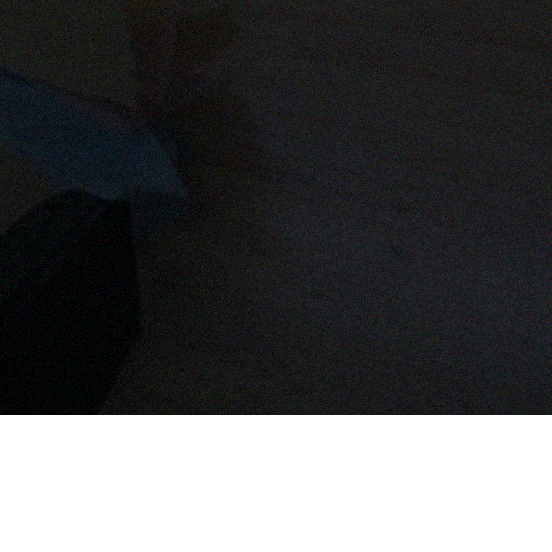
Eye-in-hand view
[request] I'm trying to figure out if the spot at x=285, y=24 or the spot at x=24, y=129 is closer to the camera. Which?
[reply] The closer one is the spot at x=24, y=129.
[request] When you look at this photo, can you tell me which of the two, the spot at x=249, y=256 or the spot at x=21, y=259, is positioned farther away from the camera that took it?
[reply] It's the spot at x=249, y=256.
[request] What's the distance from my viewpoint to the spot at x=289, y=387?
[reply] The spot at x=289, y=387 sits about 0.099 m away.
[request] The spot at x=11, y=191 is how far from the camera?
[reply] It's roughly 0.117 m from the lens.
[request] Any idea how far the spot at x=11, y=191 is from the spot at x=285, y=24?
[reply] Roughly 0.054 m.
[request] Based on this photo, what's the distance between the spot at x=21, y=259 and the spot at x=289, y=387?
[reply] Just about 0.043 m.
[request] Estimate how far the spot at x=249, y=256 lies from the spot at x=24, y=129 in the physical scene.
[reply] The distance is about 0.036 m.
